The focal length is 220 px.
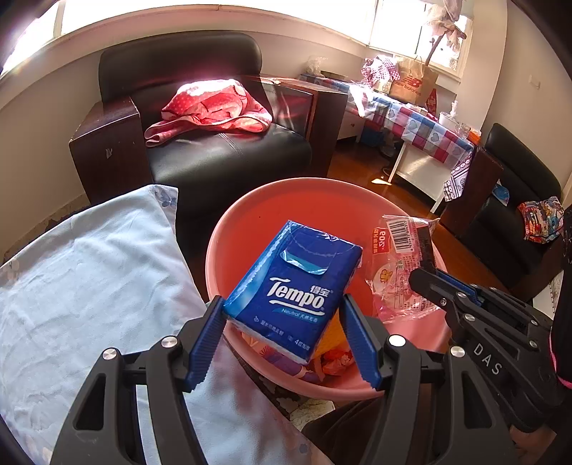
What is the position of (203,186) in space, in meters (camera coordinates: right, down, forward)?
(-0.224, -0.156, 0.571)

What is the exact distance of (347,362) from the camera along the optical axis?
0.816 ft

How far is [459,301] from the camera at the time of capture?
0.309 feet

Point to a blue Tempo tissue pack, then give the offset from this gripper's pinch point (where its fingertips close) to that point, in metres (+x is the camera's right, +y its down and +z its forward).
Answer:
(297, 279), offset (0.007, -0.016, -0.015)

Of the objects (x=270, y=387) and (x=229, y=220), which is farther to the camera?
(x=270, y=387)

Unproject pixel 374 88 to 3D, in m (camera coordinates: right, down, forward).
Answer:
(0.643, -1.104, 1.194)

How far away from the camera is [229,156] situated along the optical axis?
0.608 m

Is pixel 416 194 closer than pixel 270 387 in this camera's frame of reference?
No

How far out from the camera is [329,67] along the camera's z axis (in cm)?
139.0

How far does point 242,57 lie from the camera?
78.8 cm

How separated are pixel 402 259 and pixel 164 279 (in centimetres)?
20.0

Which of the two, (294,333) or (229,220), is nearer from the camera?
(294,333)

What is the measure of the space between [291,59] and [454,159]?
1.272 m

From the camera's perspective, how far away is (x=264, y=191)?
22.3cm

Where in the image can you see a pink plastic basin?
(250, 211)

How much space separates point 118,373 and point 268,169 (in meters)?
0.686

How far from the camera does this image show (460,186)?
2.894 ft

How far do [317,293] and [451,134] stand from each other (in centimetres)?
130.7

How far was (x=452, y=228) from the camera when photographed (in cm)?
105.8

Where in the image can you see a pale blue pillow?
(89, 272)
